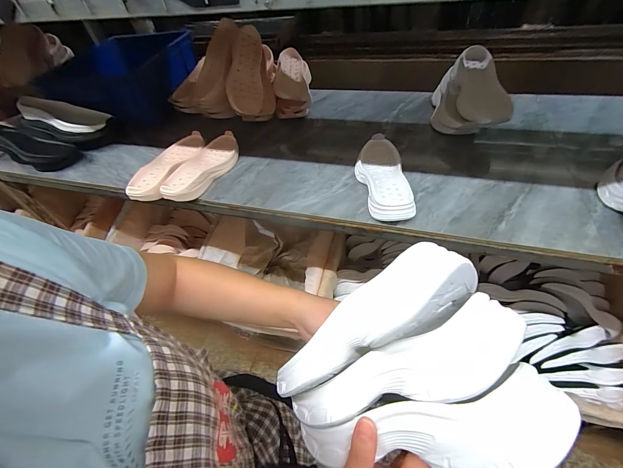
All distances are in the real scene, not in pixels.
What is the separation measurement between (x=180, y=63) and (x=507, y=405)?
131.4 cm

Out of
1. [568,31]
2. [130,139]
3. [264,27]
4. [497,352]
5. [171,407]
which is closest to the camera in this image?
[497,352]

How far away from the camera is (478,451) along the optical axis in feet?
0.590

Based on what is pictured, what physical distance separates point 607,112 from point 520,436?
39.05 inches

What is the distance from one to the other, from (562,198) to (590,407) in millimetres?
540

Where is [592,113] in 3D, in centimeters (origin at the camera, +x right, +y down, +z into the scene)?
(75.7, -32.4, 77.0)

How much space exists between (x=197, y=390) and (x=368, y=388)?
0.485 feet

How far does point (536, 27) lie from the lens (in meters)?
1.631

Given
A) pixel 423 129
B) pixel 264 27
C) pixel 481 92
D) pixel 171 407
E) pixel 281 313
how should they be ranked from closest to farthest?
pixel 171 407 < pixel 281 313 < pixel 481 92 < pixel 423 129 < pixel 264 27

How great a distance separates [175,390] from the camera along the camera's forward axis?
0.225m

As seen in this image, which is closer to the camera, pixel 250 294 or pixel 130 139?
pixel 250 294

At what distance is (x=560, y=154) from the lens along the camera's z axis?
2.568ft

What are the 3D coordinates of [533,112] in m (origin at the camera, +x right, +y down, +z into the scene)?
(0.631, -0.347, 0.813)

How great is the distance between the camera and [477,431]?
18.4 cm

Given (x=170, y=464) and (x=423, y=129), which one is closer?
(x=170, y=464)

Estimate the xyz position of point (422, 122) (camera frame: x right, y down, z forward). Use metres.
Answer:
(0.321, -0.322, 0.828)

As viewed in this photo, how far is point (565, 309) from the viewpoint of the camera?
0.895 metres

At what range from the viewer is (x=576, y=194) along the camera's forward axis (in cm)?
58.0

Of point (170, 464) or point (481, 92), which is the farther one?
point (481, 92)

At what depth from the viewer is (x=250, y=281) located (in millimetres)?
391

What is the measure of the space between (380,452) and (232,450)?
0.149 meters

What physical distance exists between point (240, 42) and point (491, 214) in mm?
825

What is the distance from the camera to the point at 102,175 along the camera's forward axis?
2.667 ft
